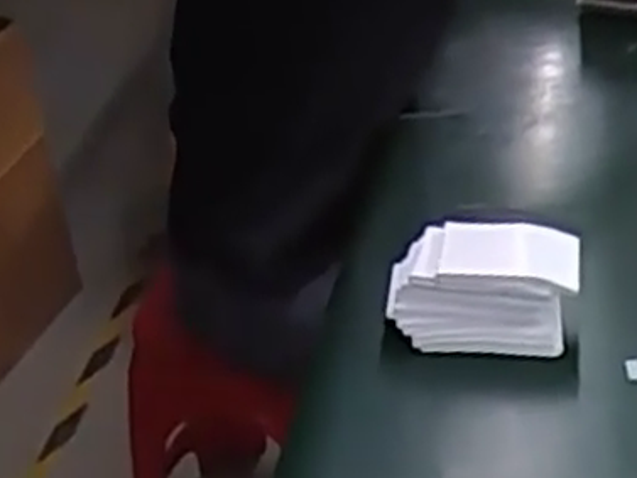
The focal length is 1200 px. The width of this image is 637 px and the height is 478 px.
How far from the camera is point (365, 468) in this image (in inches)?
31.66

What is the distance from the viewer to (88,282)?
2.011 m

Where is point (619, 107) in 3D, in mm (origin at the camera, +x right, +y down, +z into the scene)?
(299, -130, 1216)

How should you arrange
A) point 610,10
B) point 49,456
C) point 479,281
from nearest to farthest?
1. point 479,281
2. point 610,10
3. point 49,456

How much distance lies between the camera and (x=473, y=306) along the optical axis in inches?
34.62

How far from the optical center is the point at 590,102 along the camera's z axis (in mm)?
1226

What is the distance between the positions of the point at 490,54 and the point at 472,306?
468mm

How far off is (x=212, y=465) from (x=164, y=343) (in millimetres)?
348

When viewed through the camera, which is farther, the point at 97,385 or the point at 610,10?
the point at 97,385

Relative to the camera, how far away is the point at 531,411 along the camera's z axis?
0.857m

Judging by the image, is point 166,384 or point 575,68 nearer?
point 575,68

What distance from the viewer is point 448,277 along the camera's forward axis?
2.872 feet

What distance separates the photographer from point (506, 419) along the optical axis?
849 mm

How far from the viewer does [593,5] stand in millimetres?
1286

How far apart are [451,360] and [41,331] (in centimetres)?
120.6

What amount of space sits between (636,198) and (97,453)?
101.4 cm

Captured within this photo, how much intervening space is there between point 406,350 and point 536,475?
0.145 m

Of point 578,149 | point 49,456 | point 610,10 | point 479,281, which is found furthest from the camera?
point 49,456

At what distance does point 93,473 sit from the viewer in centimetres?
175.3

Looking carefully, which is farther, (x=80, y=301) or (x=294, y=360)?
(x=80, y=301)

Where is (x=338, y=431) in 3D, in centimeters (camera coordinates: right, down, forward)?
(1.4, 13.4, 83.1)

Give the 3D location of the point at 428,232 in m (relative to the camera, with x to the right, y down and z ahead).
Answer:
(0.084, -0.005, 0.925)

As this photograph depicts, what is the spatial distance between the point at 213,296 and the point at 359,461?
0.537 meters
